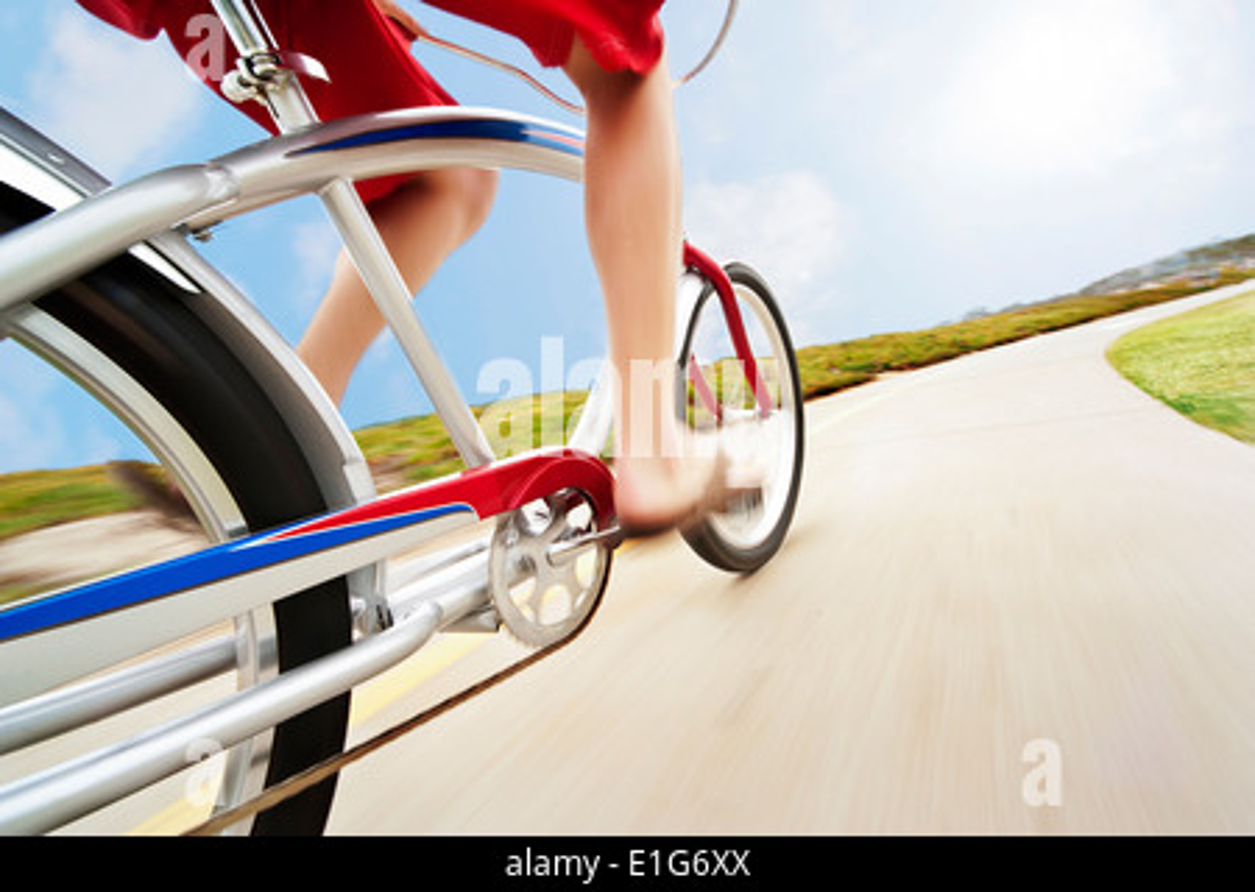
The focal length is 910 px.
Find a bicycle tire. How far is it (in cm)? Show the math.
Location: (785, 483)
Edges: (746, 266), (751, 572)
Apparent span = sqrt((751 - 746)^2 + (572 - 266)^2) = 306 px
Actual span: about 60.3 cm
Distance from the camera = focal length * actual span / apparent span = 910 * 60.3 / 306 = 179.3 cm
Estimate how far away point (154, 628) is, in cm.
78.5
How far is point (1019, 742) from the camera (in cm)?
105.7
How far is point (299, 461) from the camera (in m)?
0.903
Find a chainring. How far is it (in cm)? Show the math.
Location: (548, 570)
Edges: (528, 645), (564, 491)
Apparent span = sqrt((564 - 528)^2 + (645 - 491)^2) = 158 px
Actual span: about 20.3 cm
Distance from the camera = focal length * actual span / apparent span = 910 * 20.3 / 158 = 116.9 cm
